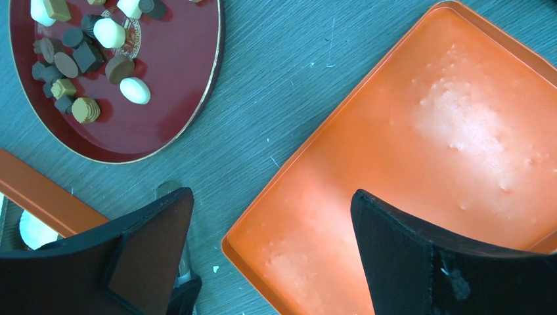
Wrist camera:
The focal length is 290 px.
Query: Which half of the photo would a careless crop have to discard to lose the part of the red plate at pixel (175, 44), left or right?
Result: left
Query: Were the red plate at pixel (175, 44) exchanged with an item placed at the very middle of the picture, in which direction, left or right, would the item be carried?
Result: left
